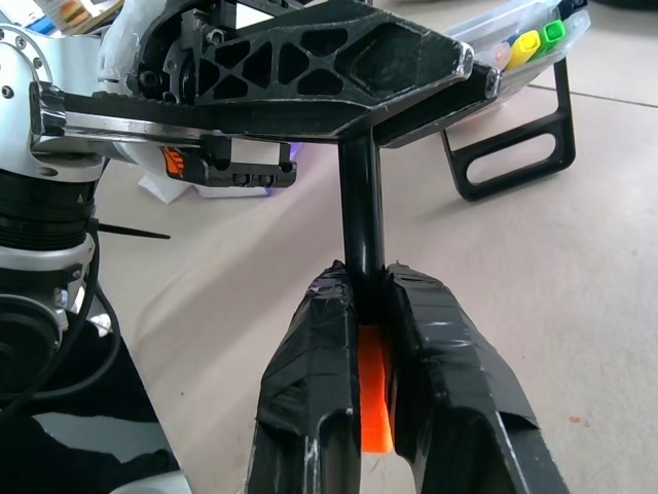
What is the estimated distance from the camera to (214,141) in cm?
11.4

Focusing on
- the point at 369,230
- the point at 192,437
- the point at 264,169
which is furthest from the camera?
the point at 192,437

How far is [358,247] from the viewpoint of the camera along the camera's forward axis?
0.308 ft

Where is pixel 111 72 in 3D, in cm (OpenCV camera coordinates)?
(-7.3, -6.0, 13.8)

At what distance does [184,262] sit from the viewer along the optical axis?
1.176ft

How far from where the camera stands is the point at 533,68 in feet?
0.740

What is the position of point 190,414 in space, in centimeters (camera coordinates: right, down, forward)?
(-8.5, 10.7, 25.7)

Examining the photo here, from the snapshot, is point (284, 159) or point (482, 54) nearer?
point (284, 159)

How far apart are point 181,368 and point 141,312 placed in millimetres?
81

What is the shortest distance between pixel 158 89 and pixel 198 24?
0.082ft

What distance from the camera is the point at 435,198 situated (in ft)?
0.960

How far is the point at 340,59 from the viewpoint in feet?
0.252

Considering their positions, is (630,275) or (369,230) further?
(630,275)

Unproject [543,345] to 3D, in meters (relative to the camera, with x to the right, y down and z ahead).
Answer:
(0.112, 0.050, 0.204)

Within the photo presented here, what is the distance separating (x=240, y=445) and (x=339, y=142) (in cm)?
20.6

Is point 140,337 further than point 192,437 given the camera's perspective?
Yes

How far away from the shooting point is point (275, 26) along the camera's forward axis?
8.6 cm

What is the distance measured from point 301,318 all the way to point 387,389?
22 mm

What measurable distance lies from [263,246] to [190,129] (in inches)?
9.15

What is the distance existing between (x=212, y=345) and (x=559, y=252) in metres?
0.233

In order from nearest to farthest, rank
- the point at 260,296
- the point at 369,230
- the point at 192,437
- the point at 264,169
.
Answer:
the point at 369,230 < the point at 264,169 < the point at 192,437 < the point at 260,296

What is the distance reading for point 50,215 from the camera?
0.684ft

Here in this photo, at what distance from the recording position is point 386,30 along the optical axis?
0.241 feet
